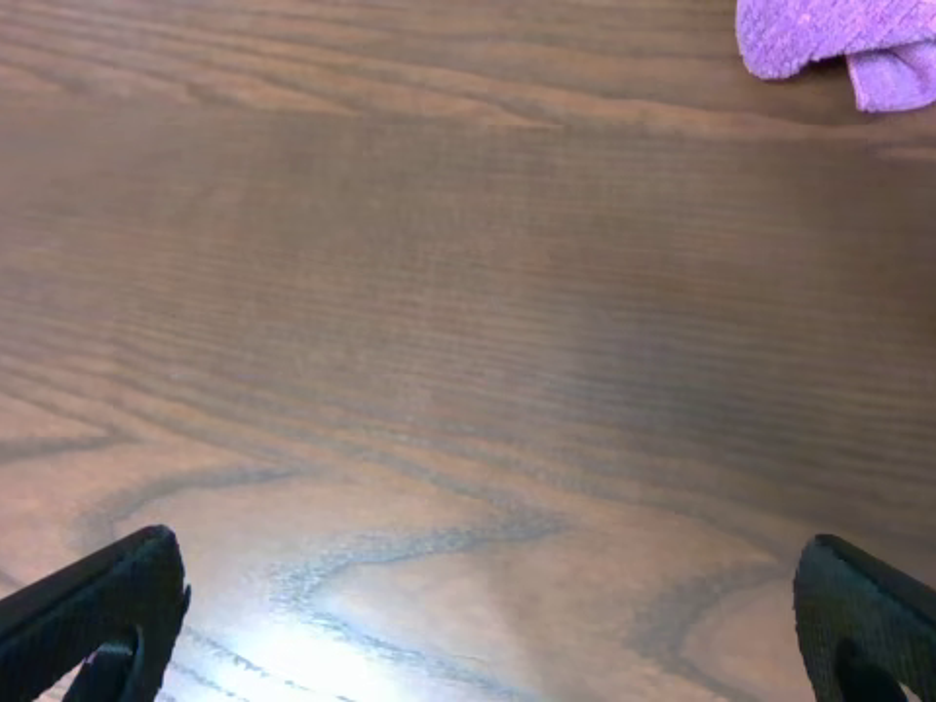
> offset fingertips→the cloth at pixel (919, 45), gripper frame, all three axes
Use millimeters.
Right 181 mm, up 78 mm, forward 219 mm
